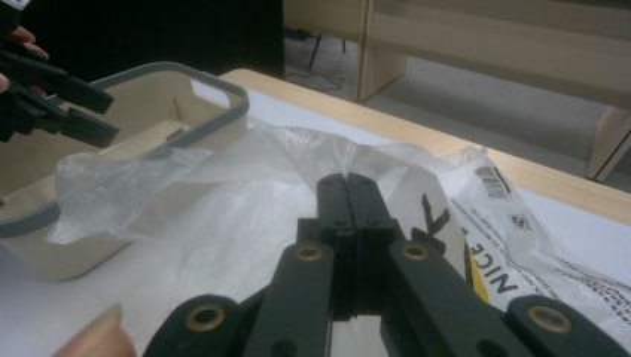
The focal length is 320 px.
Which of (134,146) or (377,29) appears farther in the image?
(377,29)

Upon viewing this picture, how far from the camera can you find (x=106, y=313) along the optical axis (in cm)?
26.6

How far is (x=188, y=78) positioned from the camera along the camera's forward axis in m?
0.45

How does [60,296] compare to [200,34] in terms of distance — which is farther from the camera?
[200,34]

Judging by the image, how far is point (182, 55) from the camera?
1.08 metres

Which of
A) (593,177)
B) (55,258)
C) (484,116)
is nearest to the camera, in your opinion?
(55,258)

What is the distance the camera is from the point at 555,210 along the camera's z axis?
1.183 feet

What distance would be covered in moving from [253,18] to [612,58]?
1369 mm

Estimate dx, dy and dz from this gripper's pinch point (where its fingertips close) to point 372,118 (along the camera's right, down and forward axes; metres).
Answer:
(0.088, -0.108, 0.433)

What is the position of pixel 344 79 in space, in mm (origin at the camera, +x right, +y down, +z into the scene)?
(200, -676, 2205)

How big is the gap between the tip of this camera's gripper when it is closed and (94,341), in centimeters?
25.7

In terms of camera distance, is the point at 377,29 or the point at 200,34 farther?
the point at 377,29

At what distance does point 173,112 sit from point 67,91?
0.594ft

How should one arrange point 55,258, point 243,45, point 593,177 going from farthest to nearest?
point 593,177 > point 243,45 > point 55,258

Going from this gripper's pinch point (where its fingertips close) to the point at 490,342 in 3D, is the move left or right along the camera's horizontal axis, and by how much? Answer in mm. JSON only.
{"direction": "right", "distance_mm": 17}

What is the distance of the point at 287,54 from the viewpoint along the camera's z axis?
2.54m

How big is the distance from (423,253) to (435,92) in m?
2.25

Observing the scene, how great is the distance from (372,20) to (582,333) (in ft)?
6.11

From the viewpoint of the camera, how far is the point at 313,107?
570 mm

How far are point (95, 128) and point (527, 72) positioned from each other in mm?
1638

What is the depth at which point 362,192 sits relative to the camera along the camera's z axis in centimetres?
10.5

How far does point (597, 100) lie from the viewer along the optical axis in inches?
51.52

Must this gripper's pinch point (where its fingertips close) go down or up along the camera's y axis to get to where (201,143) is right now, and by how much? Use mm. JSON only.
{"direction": "up", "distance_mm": 43}

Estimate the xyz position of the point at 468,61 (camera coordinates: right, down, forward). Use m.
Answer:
(0.725, -0.555, 1.526)

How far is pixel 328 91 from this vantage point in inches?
81.96

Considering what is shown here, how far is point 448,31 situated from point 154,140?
4.885 feet

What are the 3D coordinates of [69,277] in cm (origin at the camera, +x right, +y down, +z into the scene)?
(-21.8, 8.8, 28.5)
